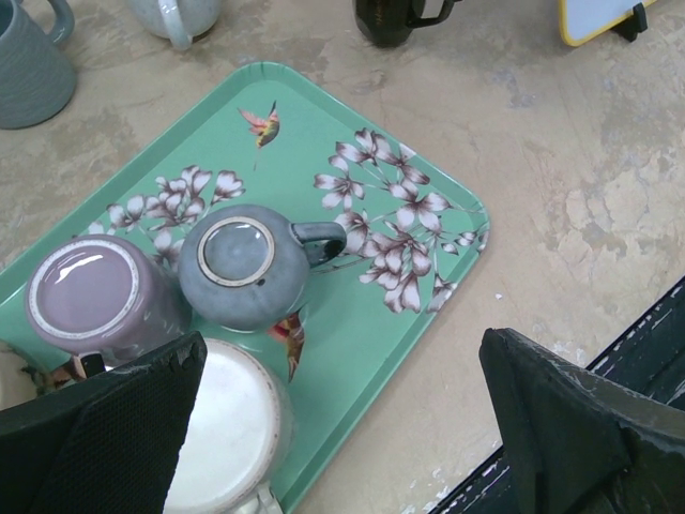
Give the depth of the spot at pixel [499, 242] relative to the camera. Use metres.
0.44 metres
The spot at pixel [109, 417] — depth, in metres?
0.10 metres
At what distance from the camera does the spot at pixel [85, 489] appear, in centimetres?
9 centimetres
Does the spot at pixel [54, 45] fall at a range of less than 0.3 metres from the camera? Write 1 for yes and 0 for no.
0
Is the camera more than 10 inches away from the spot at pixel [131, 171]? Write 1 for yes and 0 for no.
1
